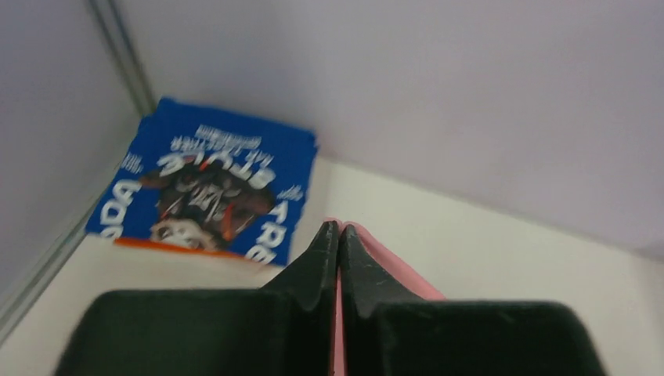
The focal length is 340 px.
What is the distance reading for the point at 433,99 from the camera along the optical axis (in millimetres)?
453

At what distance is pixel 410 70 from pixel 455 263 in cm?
30.4

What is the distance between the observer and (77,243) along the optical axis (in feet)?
1.528

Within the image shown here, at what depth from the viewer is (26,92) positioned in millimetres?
391

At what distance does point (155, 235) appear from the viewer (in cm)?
40.3

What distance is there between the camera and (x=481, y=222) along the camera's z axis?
585 mm

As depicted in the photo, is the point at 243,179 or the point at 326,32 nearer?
the point at 326,32

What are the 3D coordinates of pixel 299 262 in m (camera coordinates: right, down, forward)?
(-0.011, 0.021, 0.097)

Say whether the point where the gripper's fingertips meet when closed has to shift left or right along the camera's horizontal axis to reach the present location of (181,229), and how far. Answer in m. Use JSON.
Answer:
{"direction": "left", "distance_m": 0.189}

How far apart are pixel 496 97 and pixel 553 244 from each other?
316mm

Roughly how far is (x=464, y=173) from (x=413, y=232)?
0.128m

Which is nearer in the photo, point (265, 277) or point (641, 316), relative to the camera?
point (265, 277)

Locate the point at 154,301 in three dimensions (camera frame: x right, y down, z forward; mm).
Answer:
(-18, 11, 33)

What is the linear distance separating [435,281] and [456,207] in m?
0.148

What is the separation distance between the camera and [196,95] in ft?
1.859

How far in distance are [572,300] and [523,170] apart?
0.225 metres

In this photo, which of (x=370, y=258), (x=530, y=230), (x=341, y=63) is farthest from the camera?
(x=530, y=230)

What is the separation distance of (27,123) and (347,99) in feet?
1.317

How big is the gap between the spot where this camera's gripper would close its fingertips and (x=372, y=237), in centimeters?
38.7

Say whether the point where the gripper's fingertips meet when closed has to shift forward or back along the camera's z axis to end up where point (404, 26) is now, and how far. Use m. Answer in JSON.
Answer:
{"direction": "forward", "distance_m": 0.235}

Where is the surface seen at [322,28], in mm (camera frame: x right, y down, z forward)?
(-19, -195, 412)

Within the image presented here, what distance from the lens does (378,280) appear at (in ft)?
0.275

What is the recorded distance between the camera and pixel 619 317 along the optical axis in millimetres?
528

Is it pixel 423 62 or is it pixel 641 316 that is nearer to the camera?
pixel 423 62

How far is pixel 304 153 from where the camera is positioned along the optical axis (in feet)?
1.625

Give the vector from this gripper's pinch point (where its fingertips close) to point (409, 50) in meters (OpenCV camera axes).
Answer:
(0.086, -0.185, 0.257)

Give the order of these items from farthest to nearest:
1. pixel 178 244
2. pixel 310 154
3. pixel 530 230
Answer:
1. pixel 530 230
2. pixel 310 154
3. pixel 178 244
